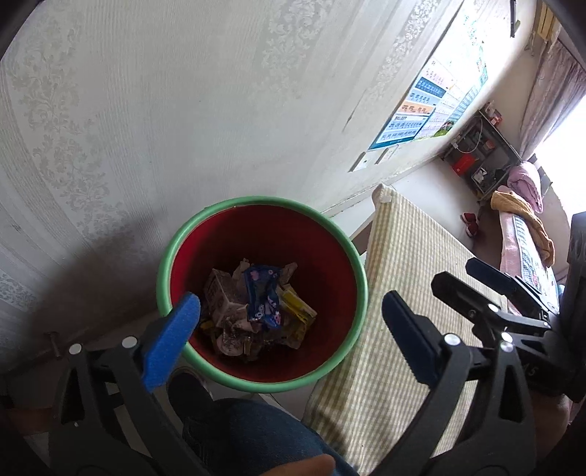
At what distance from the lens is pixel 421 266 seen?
366mm

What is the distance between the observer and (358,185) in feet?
2.91

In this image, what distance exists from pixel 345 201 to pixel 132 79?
2.923 ft

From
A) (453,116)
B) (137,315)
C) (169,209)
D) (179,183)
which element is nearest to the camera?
(179,183)

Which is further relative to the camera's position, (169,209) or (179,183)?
(169,209)

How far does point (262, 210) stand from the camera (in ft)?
1.02

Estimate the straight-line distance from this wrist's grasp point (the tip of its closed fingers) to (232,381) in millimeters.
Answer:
125

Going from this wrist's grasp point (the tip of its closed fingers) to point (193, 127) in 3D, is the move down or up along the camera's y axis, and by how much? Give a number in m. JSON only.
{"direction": "up", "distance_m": 0.155}

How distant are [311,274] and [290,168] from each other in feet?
0.74

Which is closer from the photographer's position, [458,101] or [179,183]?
[179,183]

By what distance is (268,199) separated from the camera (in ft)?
0.99

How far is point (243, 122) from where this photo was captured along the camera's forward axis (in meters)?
0.28

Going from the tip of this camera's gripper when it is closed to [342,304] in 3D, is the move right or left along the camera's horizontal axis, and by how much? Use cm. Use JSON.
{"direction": "right", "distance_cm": 6.9}

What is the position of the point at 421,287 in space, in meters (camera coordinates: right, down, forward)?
(0.229, 0.102, 0.341)

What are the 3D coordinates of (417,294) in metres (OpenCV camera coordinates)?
(0.215, 0.111, 0.330)

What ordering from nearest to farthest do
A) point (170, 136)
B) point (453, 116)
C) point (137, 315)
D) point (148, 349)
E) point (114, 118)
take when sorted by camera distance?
point (148, 349) → point (114, 118) → point (170, 136) → point (137, 315) → point (453, 116)

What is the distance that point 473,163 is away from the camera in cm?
176.7

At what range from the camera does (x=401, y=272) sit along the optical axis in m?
0.34

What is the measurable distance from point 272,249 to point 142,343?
316 millimetres

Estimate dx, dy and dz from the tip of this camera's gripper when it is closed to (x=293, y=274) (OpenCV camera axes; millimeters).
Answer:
(4, 45, 263)

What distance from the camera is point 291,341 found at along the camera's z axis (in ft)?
1.09

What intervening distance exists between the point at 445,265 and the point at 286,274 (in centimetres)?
33.7

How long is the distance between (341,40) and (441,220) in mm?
1457

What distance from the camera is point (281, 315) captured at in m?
0.33

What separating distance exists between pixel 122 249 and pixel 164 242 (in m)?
0.09

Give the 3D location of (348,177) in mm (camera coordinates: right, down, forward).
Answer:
(190, -174, 726)
